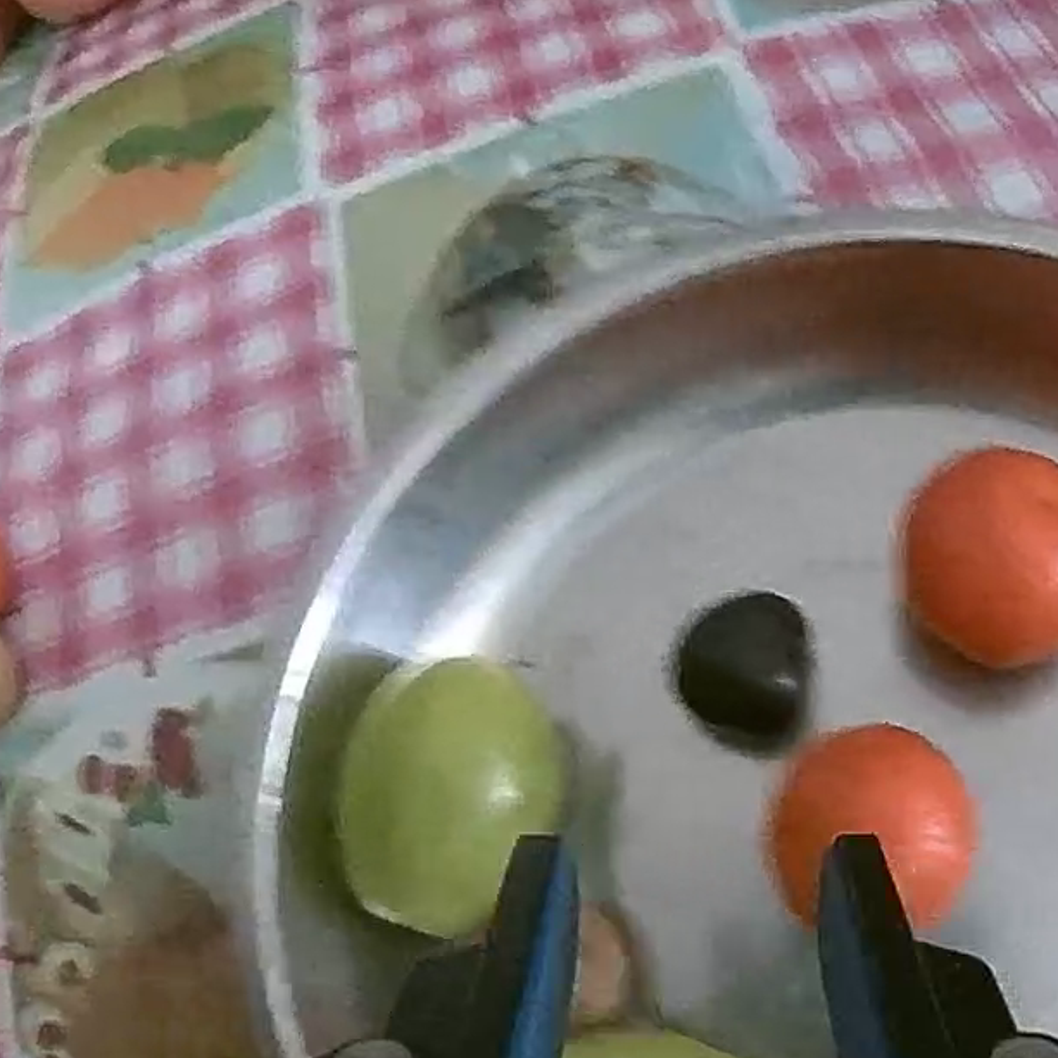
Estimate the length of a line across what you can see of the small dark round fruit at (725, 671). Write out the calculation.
True size ≈ 2.5 cm
Edges: (673, 671), (810, 671)
Size in the image = 810 - 673 = 137 px
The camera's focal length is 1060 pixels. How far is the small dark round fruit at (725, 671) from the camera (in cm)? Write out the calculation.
Depth = focal length * true size / size in the image = 1060 * 2.5 / 137 = 19.3 cm
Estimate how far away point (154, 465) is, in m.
0.25
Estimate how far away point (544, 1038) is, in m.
0.09
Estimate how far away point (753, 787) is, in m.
0.20
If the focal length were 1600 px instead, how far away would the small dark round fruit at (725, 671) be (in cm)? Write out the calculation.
Depth = focal length * true size / size in the image = 1600 * 2.5 / 137 = 29.2 cm
